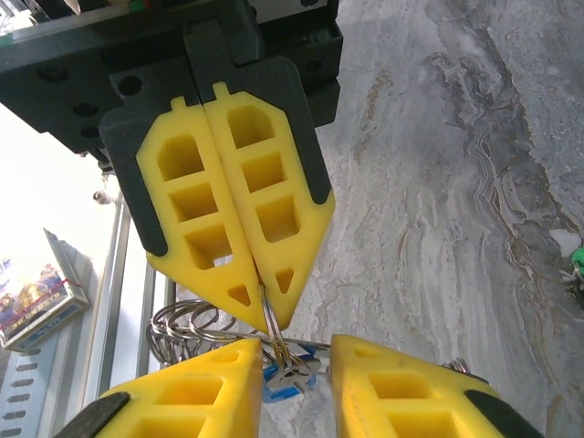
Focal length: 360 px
From this vantage point, how far off is the blue key near x=288, y=383? (in m) A rough figure will do. Leave out the unit.
0.11

From this vantage point, how far off is the point at x=523, y=306? (in m) A rough figure will do. Leave out the unit.
0.23

From this vantage point, how far off is the point at x=76, y=270? (in m) A rough figure will do. Leave out the unit.
0.31

